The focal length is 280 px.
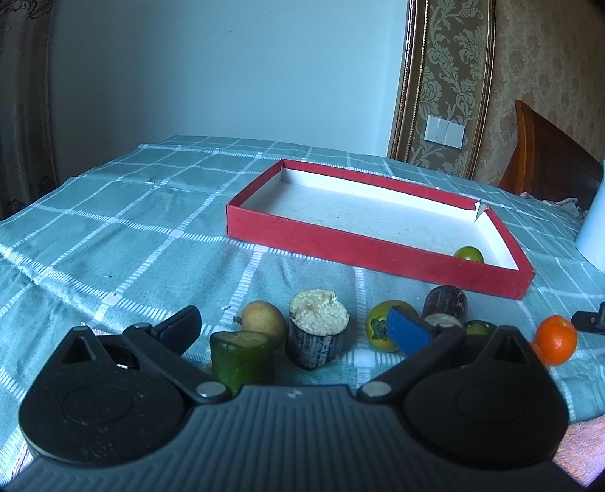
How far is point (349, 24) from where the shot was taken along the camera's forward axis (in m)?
0.685

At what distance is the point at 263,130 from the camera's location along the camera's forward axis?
0.845 meters

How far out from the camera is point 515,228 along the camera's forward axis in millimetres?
393

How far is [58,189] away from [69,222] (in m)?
0.158

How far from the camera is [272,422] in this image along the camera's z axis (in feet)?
0.162

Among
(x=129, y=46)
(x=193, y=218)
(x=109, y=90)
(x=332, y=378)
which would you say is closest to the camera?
(x=332, y=378)

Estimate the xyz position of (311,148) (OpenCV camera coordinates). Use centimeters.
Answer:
(4.1, -21.9, 65.0)

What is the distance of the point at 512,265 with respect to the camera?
9.69 inches

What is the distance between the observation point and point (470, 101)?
2.554 ft

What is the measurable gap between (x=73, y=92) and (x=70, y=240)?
2.786ft

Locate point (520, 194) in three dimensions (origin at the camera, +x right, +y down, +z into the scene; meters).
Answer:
(0.925, -0.187, 0.863)

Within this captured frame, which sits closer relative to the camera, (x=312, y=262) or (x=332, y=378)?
(x=332, y=378)

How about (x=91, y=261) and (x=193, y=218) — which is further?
(x=193, y=218)

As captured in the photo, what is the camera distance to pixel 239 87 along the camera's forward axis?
2.514 feet

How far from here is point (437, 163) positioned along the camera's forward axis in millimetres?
883

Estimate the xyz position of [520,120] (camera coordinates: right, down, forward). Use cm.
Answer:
(96.0, -50.9, 82.3)

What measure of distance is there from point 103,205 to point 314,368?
1.028 feet

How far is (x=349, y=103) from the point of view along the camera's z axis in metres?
0.823

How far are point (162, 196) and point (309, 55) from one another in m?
0.690

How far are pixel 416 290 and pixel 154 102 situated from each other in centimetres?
89.9

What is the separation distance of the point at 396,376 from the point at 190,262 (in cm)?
19.7

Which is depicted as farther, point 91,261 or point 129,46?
point 129,46

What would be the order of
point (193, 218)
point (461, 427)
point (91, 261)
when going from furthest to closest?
point (193, 218) → point (91, 261) → point (461, 427)
